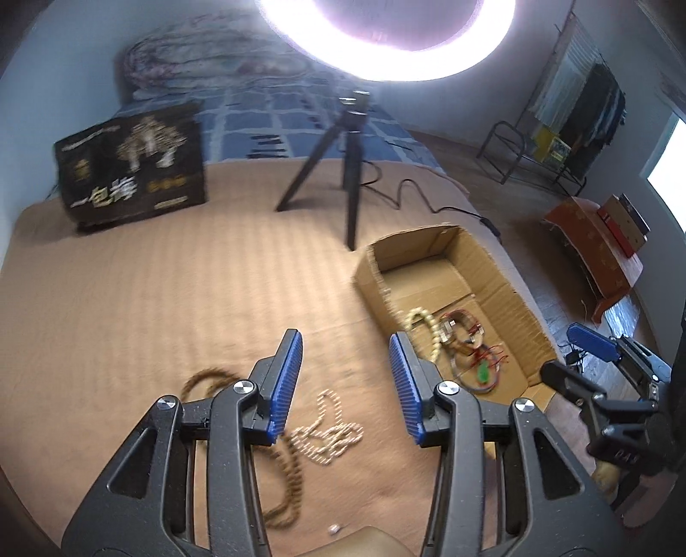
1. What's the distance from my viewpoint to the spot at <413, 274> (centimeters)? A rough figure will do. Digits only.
34
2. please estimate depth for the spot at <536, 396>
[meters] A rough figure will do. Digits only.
0.23
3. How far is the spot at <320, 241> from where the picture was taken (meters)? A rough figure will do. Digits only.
0.35
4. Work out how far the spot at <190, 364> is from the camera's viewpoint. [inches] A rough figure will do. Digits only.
8
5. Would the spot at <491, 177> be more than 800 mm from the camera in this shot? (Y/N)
Y
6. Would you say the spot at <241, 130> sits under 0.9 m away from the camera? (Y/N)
Y
